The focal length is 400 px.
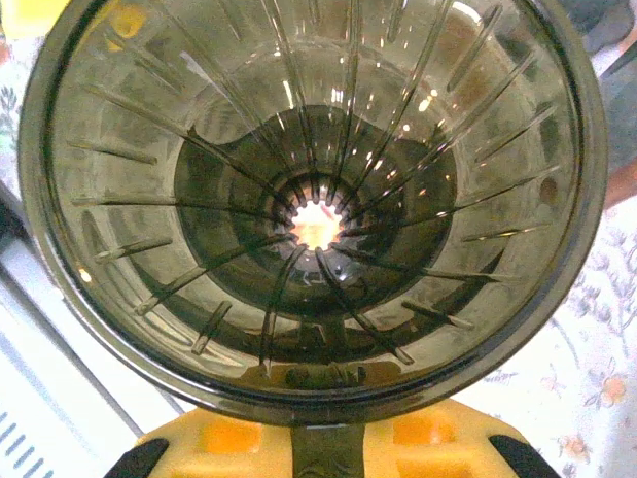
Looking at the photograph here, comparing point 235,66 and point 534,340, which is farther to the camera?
point 534,340

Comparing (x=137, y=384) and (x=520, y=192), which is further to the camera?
(x=137, y=384)

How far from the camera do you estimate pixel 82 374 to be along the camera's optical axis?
28.9cm

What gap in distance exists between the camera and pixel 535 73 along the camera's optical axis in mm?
85

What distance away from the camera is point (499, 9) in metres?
0.086

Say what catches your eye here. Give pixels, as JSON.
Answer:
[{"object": "empty dripper", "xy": [314, 197]}]

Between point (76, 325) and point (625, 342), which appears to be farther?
point (76, 325)

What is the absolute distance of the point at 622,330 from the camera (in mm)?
267

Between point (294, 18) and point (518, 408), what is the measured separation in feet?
0.872

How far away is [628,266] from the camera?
277mm

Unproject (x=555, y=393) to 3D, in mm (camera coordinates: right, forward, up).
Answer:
(156, 261, -101)

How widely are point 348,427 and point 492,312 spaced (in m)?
0.033

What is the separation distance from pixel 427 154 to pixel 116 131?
3.53 inches

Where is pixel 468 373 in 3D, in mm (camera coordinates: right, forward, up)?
(24, 63, -21)

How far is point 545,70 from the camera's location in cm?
8.2

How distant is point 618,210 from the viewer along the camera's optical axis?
0.287 m

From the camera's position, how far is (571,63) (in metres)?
0.075

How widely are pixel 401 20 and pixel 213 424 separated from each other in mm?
107
